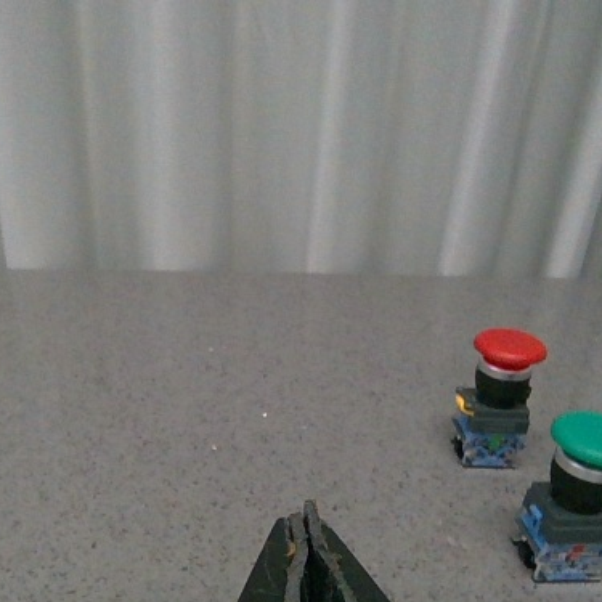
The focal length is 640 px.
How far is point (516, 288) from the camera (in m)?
0.65
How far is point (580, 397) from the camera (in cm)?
44.9
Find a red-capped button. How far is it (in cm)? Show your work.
Position in the image: (508, 349)
Opposite edges: (477, 349), (546, 349)
Span in pixels = 546 - 477 = 69 px
True span ≈ 3.6 cm
Distance from the camera = focal length · true span / span in pixels = 640 · 3.6 / 69 = 33.4 cm
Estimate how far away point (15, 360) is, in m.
0.49
